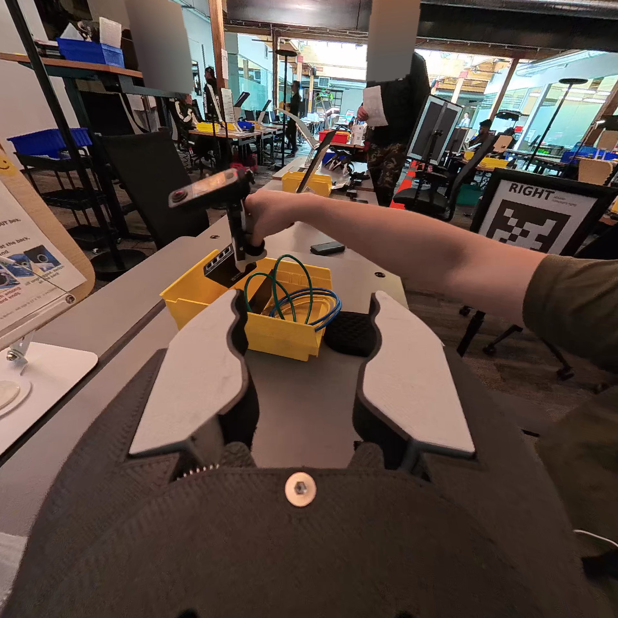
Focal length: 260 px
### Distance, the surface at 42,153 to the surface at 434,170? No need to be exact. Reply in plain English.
~3.1 m

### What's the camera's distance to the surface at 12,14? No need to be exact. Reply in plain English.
Depth: 1.2 m.

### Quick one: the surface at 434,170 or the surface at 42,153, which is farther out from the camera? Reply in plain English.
The surface at 434,170, it's more distant.

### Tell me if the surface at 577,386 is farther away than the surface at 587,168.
no

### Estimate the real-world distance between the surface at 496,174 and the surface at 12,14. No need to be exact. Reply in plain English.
Somewhere around 2.2 m.

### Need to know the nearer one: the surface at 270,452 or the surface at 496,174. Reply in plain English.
It's the surface at 270,452.

